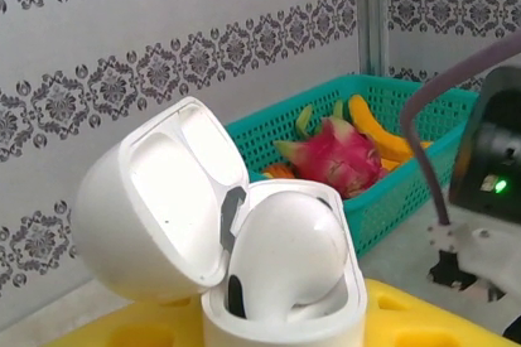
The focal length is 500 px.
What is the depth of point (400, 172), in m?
0.504
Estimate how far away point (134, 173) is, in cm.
6.0
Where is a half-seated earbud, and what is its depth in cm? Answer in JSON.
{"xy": [290, 249], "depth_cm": 6.2}
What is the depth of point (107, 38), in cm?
52.6
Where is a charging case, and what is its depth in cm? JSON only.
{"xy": [164, 203], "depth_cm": 6.3}
